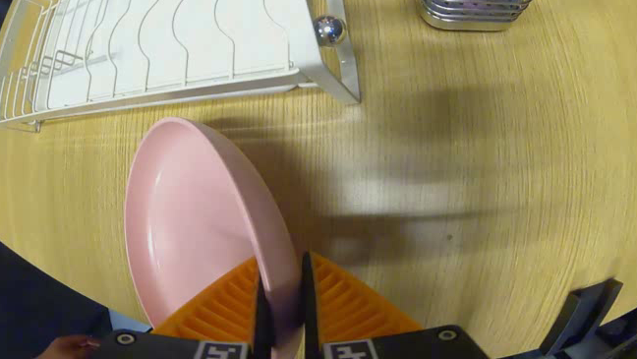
The worktop at (481, 154) appears at a camera distance of 18 cm.
In this image, the depth of the spot at pixel (418, 211) is roughly 19 cm.
Comparing how far the spot at pixel (117, 273) and the spot at pixel (391, 135) are from the camera, the farther is the spot at pixel (117, 273).
Measured in 3D, the distance from the spot at pixel (117, 273) to the worktop at (481, 154) is 32 cm.
The spot at pixel (522, 18) lies at a distance from the spot at pixel (418, 211) of about 17 cm.
The distance between the lens and the spot at pixel (195, 307) is 10 cm.
The camera sees the spot at pixel (172, 75) at a depth of 23 cm.
From where the picture was taken, the spot at pixel (289, 140) is about 20 cm away.
